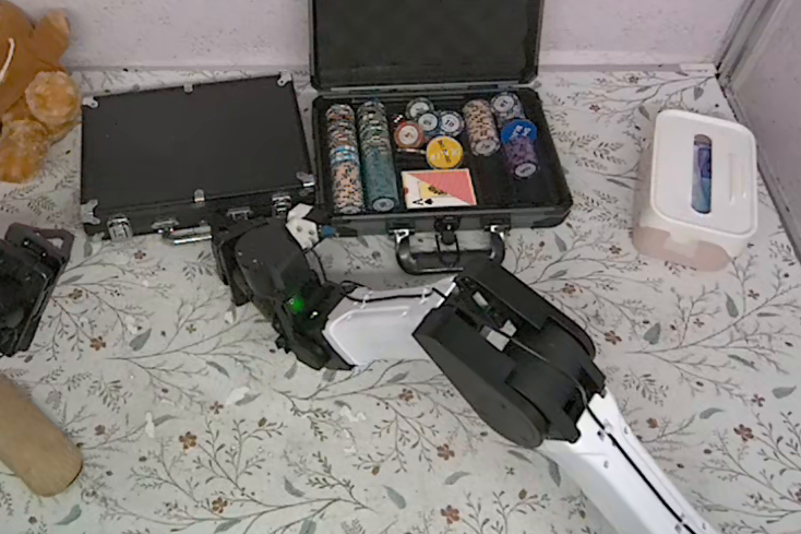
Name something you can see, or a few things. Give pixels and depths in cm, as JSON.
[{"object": "grey poker case", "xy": [434, 130], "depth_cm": 113.7}, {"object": "white tissue box", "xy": [704, 206], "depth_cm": 98.8}, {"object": "brown teddy bear", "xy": [23, 93], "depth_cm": 101.2}]
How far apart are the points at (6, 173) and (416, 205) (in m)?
0.526
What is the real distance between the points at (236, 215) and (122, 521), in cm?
37.5
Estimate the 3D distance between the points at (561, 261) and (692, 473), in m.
0.277
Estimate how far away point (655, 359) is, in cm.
94.7
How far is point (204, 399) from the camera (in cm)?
91.4
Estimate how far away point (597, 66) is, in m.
1.274
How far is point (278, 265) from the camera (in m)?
0.821
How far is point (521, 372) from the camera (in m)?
0.622
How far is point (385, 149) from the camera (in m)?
1.101
